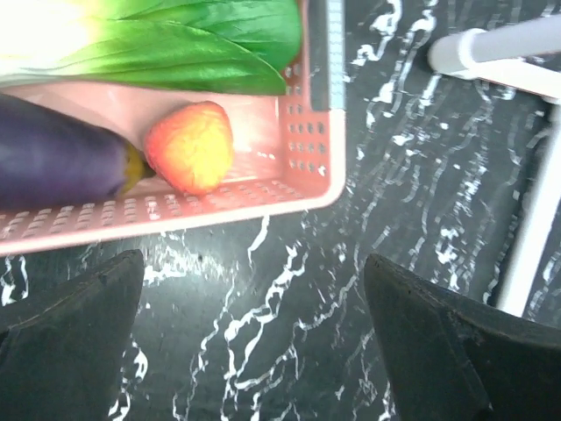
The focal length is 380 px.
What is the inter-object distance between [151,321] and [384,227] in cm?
24.9

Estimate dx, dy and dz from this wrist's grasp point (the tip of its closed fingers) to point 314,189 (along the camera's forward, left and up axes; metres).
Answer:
(0.134, -0.036, 0.035)

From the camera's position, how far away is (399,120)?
1.251 feet

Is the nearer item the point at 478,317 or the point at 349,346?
the point at 478,317

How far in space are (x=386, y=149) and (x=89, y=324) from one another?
338 mm

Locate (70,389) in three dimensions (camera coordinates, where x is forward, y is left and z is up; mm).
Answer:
(86, 50, -43)

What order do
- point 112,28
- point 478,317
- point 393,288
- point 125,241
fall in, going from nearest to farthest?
point 478,317 → point 393,288 → point 112,28 → point 125,241

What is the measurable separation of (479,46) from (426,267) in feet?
0.753

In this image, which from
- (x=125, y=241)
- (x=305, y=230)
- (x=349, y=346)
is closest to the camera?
(x=125, y=241)

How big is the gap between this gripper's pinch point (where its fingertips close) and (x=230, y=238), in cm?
19.7

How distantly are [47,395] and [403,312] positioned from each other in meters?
0.090

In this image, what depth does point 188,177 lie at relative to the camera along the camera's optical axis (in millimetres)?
252

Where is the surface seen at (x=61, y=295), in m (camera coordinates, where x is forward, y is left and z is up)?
(0.093, 0.056, -0.022)

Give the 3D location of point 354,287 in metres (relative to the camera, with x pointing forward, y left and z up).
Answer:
(0.405, -0.078, -0.081)

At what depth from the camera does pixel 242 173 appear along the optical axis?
329 mm

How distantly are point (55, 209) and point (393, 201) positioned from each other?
0.310m

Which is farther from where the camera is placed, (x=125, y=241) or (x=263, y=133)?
(x=263, y=133)

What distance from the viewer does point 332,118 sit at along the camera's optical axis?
0.263 metres

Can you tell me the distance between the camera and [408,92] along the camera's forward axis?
0.379 metres

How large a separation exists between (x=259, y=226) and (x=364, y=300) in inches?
5.94

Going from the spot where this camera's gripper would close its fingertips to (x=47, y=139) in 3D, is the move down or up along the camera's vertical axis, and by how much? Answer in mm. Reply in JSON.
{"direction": "up", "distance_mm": 61}

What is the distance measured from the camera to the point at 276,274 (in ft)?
1.207

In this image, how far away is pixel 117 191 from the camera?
0.270 meters

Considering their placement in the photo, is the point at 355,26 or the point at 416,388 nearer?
the point at 416,388

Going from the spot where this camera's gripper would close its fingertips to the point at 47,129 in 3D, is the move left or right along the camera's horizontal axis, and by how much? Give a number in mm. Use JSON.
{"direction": "left", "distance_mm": 128}

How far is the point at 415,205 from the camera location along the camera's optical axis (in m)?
0.412

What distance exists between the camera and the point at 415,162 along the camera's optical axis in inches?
15.74
